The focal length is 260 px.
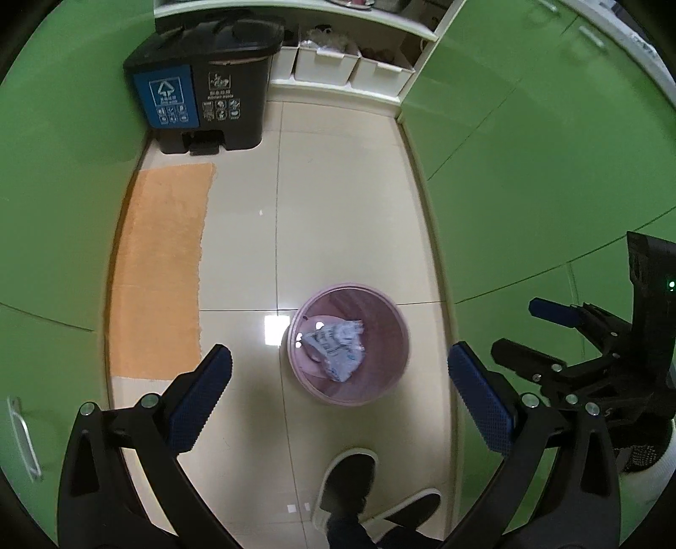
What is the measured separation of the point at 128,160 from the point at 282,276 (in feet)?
1.951

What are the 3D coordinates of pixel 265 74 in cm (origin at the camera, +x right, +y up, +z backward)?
(-17.8, 49.0, -48.6)

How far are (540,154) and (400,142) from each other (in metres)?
0.618

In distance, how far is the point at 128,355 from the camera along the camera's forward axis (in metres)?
0.466

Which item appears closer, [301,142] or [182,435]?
[182,435]

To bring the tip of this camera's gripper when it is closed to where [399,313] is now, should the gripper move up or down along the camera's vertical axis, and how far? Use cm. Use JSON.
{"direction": "down", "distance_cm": 3.7}

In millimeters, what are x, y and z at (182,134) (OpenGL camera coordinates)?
(-460, 414, -590)

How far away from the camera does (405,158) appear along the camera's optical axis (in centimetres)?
86.4

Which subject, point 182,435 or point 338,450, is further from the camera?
point 338,450

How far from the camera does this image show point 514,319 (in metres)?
0.451

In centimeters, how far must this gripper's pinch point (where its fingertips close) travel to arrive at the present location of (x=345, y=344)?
44.2

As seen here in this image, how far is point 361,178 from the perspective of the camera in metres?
0.780

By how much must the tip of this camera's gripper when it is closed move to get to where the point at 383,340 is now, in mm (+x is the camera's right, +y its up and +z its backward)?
(93, -101, -376)

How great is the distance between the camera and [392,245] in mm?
735

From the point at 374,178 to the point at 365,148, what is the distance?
0.133 metres

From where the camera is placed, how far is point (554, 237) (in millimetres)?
352

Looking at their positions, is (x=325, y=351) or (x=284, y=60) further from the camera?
(x=284, y=60)

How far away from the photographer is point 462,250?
2.048 feet

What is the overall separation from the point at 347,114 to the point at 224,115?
49.8cm

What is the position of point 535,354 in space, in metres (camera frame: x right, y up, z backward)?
(0.121, -0.049, -0.119)

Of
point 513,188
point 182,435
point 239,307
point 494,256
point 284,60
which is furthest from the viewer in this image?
point 284,60

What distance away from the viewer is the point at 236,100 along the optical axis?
526mm

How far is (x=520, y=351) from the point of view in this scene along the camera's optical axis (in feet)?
0.418

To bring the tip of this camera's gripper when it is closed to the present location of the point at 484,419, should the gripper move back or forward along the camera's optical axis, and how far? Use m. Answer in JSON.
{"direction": "back", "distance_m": 0.059}

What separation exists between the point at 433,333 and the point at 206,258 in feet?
2.104

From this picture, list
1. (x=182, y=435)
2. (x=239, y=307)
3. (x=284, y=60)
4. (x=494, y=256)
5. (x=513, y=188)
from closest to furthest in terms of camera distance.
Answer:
(x=182, y=435) → (x=513, y=188) → (x=494, y=256) → (x=239, y=307) → (x=284, y=60)

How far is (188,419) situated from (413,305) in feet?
2.246
